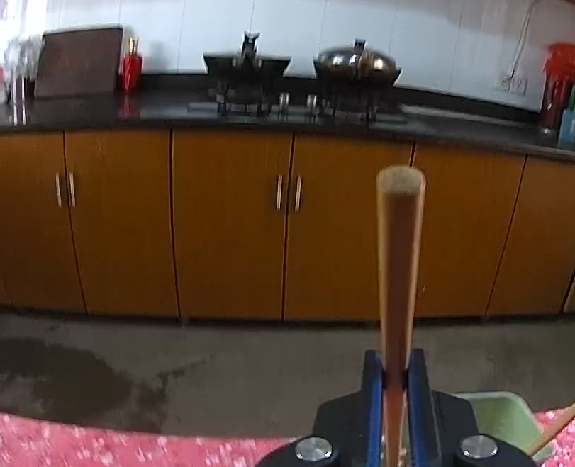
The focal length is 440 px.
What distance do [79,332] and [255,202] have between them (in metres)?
0.864

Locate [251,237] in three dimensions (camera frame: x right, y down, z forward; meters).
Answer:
(-0.120, 0.013, 1.435)

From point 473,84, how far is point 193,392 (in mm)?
1710

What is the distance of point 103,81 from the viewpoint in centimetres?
168.0

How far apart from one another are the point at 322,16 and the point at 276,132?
2.394ft

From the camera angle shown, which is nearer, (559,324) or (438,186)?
(438,186)

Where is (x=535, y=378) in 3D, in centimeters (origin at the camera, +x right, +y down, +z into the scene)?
(87.6, 52.8, 132.3)

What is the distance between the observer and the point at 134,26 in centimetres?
167.2

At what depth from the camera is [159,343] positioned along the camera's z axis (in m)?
1.502

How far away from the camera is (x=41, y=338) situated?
4.813 feet

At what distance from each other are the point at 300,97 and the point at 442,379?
1101 millimetres

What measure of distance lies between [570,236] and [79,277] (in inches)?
74.24

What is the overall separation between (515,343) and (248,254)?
108.7 cm

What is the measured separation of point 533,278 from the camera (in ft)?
5.015

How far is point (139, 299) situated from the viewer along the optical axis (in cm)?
152.1

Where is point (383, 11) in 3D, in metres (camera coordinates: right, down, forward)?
(0.359, -0.954, 1.662)

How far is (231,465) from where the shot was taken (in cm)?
35.8

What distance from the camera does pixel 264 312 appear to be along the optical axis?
155.9cm

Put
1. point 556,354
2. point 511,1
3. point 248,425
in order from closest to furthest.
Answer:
1. point 248,425
2. point 556,354
3. point 511,1

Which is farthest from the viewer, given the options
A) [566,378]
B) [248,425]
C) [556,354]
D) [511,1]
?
[511,1]

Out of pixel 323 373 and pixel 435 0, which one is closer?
pixel 323 373

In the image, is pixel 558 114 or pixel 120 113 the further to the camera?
pixel 558 114

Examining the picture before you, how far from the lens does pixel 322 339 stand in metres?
1.560
